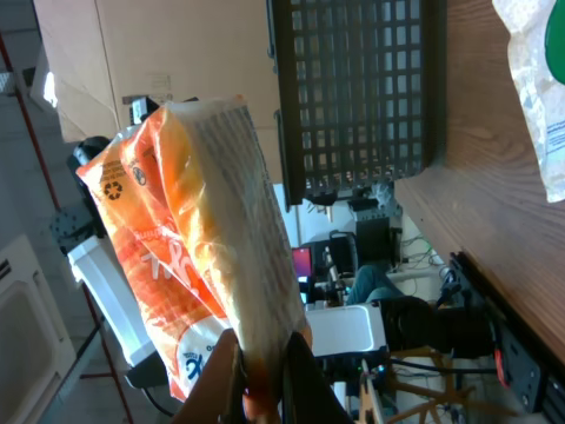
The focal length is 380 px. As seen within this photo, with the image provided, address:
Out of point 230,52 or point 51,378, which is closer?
point 230,52

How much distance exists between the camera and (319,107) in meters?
0.604

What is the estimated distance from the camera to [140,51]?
736 millimetres

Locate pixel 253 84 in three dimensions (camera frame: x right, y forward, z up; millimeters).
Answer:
(-59, 780, 262)

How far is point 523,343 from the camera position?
1.354 ft

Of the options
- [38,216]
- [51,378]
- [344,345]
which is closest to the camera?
[344,345]

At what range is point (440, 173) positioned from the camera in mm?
649

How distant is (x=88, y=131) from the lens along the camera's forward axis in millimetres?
755

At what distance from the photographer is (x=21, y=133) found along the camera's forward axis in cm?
208.9

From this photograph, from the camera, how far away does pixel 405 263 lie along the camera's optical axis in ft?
8.555

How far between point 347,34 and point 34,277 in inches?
59.75

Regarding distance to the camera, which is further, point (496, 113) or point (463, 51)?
point (463, 51)

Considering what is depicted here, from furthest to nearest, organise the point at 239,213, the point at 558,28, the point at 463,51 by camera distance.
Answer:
the point at 463,51 → the point at 558,28 → the point at 239,213

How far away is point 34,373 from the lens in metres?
1.417

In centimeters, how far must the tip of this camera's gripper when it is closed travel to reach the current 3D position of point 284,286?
1.6

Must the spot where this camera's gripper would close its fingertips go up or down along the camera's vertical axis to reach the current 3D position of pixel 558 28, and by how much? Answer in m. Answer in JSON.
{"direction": "up", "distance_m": 0.150}

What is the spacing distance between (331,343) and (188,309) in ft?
1.220

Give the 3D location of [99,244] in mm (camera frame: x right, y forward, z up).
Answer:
(-221, 455, -39)

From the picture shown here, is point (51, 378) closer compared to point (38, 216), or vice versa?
point (51, 378)

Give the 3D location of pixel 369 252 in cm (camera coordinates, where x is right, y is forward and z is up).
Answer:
(61.6, 274.3, -29.0)

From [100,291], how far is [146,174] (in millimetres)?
410

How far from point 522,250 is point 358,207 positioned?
7.374 feet

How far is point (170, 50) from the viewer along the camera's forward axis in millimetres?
743

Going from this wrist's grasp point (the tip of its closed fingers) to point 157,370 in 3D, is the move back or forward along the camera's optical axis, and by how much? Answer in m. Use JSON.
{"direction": "forward", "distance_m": 0.336}

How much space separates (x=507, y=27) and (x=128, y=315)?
52.1cm

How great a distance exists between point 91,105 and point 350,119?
509mm

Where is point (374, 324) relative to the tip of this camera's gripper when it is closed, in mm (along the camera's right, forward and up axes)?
(109, 351, -96)
